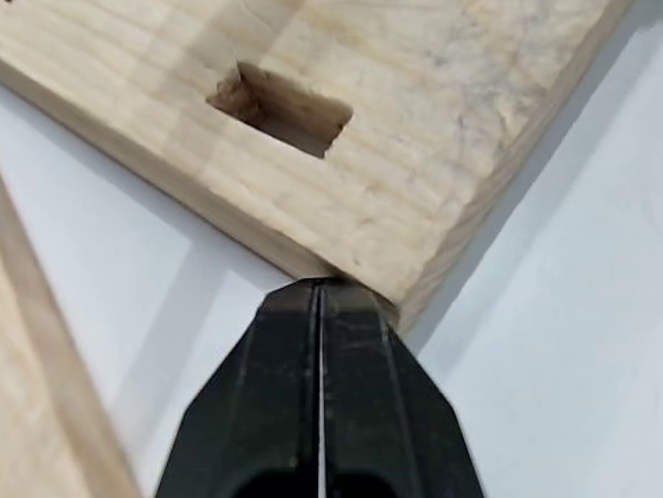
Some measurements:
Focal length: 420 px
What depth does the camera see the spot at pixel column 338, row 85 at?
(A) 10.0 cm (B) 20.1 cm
A
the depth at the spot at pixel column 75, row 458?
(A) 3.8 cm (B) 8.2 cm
B
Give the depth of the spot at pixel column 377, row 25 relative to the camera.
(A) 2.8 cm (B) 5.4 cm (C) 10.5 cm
C
